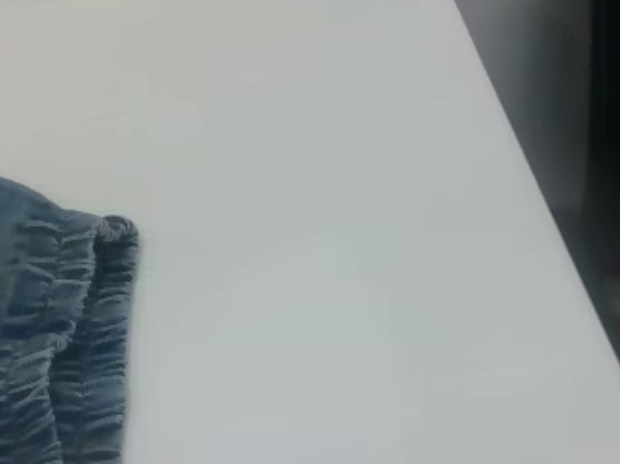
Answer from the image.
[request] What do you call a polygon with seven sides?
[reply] A heptagon
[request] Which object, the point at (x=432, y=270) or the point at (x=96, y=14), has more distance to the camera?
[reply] The point at (x=96, y=14)
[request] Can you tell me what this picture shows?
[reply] Part of a blue denim-like garment with a gathered elastic edge lies on a plain white surface, with a dark area beyond the surface on the right.
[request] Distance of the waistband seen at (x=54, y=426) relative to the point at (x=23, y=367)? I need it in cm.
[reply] 3.3 centimetres
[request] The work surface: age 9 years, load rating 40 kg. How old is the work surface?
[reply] 9 years
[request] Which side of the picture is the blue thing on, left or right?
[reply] It is on the left side.
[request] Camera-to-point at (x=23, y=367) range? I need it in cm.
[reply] 49.1 centimetres
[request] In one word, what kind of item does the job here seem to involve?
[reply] Clothing
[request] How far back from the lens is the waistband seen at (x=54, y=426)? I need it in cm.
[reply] 47.3 centimetres
